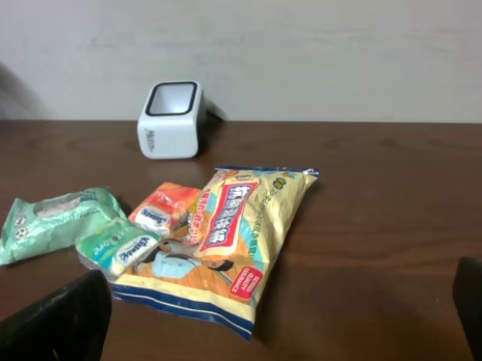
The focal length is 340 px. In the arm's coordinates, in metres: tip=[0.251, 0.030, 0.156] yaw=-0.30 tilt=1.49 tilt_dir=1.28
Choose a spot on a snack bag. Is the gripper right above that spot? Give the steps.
Snack bag: pixel (197, 279)
Going straight down, the gripper lands: below the image
Gap right in the image ≈ -0.068 m
Gap up in the image ≈ 0.129 m
Image right, in the arm's axes = (cos(yaw), sin(yaw)) = (cos(-0.30), sin(-0.30)) = (0.955, -0.296)
Image up, in the arm's axes = (-sin(yaw), cos(yaw)) = (0.296, 0.955)
Move = gap right × image right + gap up × image up = -0.068 × (0.955, -0.296) + 0.129 × (0.296, 0.955) = (-0.027, 0.143) m
New position = tip + move = (0.251, 0.030) + (-0.027, 0.143) = (0.224, 0.173) m
Length of the move = √((-0.027)² + 0.143²) = 0.146 m
Lined up (within 0.02 m)? 0.146 ≥ 0.02, so no
